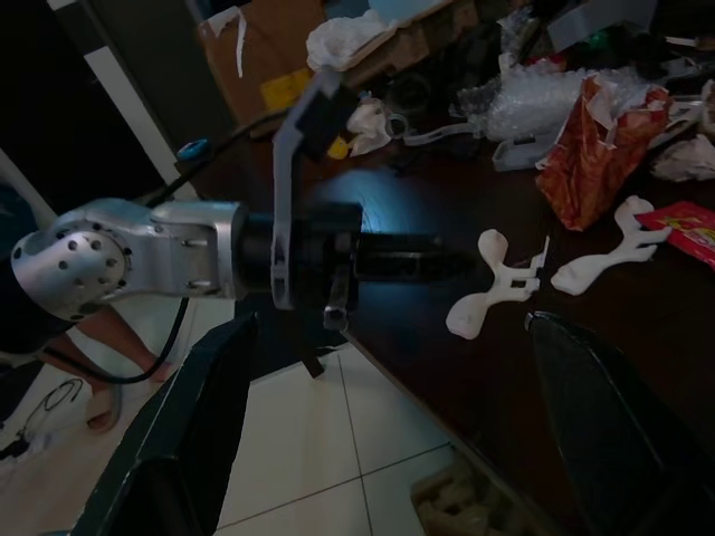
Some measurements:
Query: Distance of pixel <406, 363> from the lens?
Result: Looks like 27.2 cm.
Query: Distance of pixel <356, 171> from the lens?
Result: Looks like 57.2 cm.
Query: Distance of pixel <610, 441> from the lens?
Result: Looks like 7.2 cm.
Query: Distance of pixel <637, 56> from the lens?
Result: Looks like 43.1 cm.
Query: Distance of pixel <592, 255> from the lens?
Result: Looks like 29.5 cm.
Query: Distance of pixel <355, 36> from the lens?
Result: Looks like 78.7 cm.
